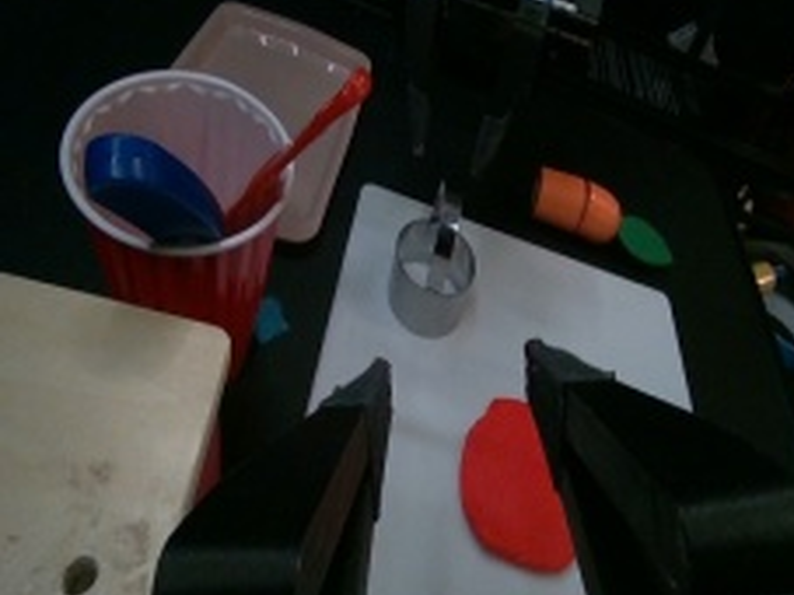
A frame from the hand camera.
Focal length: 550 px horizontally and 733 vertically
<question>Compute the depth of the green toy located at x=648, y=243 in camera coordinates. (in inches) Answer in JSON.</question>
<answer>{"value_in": 18.9}</answer>
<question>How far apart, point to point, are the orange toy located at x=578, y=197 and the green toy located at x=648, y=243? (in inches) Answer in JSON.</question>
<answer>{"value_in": 3.2}</answer>
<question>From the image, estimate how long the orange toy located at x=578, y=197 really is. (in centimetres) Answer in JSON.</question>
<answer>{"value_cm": 7.4}</answer>
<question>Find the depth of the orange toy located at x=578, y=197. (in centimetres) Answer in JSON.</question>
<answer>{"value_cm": 44.4}</answer>
